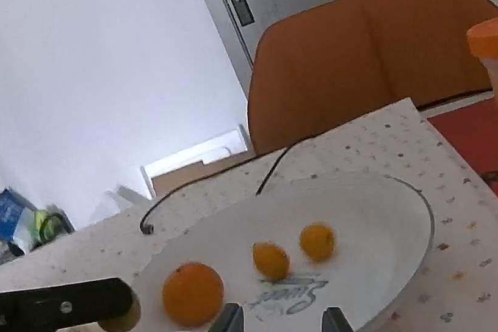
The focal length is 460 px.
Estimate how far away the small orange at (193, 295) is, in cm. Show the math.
True size ~ 4.1 cm
Edges: (171, 318), (216, 272)
Size in pixels = sqrt((216 - 171)**2 + (318 - 272)**2) = 64 px
Distance from the camera = focal length * true size / size in pixels = 460 * 4.1 / 64 = 29.5 cm
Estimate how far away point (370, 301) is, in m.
0.24
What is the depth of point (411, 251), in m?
0.23
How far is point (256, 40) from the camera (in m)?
1.58
